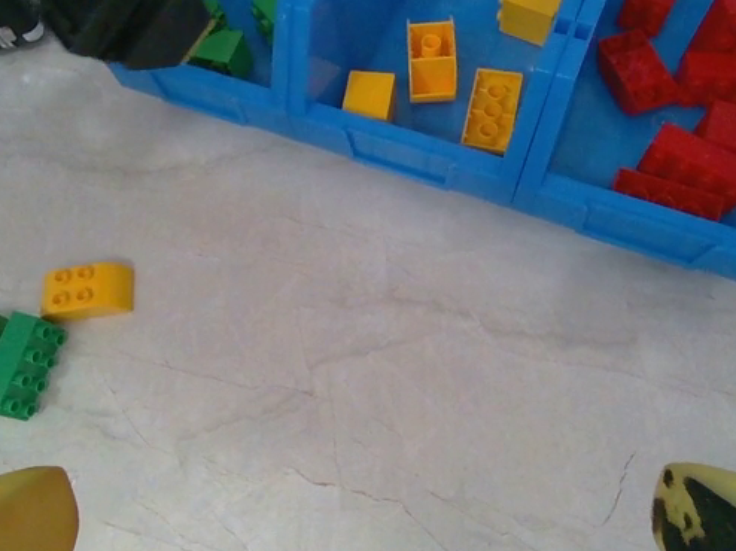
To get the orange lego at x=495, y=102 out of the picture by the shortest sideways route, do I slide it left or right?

right

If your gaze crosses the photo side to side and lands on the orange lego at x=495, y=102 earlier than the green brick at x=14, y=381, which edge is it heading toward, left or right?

left

